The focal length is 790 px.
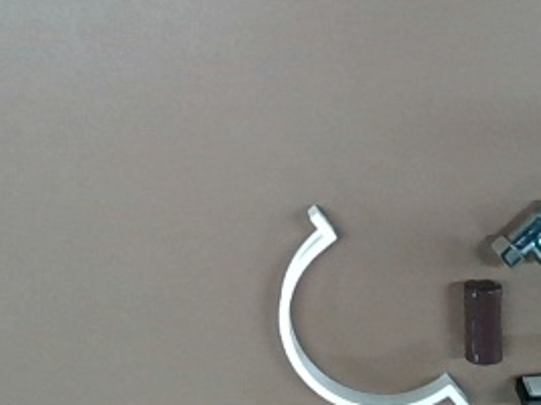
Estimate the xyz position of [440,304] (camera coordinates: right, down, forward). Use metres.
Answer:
(0.137, 0.082, 0.628)

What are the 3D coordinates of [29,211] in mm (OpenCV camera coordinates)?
(-190, 7, 633)

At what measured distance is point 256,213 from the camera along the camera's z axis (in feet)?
2.04

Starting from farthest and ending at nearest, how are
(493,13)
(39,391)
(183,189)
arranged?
(39,391)
(183,189)
(493,13)

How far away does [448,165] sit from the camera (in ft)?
1.99

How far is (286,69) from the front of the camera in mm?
598

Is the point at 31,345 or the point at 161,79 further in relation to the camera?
the point at 31,345

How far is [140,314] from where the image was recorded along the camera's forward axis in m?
0.65

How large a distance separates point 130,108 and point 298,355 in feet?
0.77

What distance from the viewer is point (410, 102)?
59.8 centimetres

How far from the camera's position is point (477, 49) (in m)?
0.59

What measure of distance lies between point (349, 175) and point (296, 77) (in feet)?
0.28

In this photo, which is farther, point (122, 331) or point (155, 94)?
point (122, 331)

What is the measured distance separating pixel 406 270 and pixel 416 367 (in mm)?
82

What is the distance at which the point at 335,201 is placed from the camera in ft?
2.02

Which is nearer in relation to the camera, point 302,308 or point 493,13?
point 493,13

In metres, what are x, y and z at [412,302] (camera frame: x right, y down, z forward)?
(0.114, 0.080, 0.629)

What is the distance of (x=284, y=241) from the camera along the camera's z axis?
62.5cm

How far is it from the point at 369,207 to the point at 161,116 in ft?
0.58

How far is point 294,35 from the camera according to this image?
593mm

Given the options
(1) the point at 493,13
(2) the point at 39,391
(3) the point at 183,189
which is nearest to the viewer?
(1) the point at 493,13

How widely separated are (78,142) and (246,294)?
0.18m

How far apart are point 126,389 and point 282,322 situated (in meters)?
0.15
